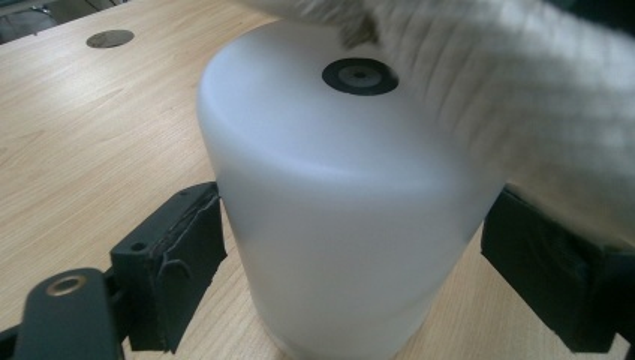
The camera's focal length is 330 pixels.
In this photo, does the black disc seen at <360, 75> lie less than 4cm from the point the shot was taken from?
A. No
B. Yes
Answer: A.
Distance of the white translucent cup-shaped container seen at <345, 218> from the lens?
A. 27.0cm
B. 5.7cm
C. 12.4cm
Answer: B.
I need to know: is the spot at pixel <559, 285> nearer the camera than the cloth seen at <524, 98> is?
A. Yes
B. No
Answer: B.
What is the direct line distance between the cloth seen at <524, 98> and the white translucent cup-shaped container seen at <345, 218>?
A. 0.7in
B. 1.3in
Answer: B.
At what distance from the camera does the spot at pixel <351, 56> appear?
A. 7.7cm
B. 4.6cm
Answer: A.
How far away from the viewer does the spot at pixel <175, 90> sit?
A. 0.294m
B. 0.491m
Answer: A.
